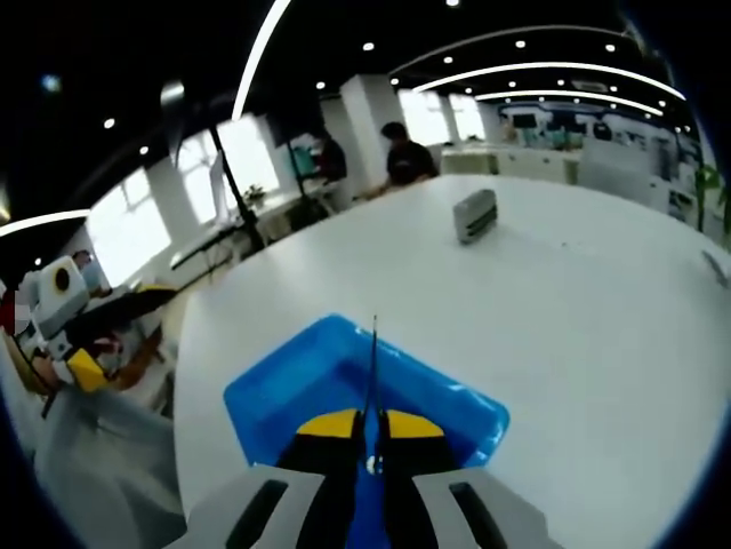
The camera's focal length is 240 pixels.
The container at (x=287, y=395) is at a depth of 20 centimetres.
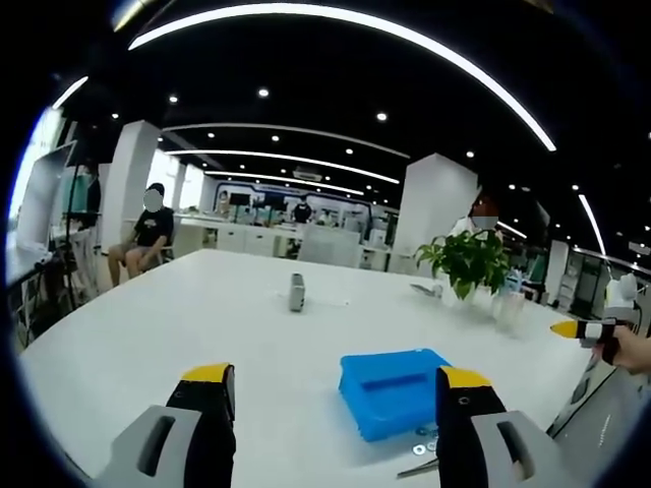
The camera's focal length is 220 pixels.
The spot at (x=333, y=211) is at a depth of 504 centimetres.
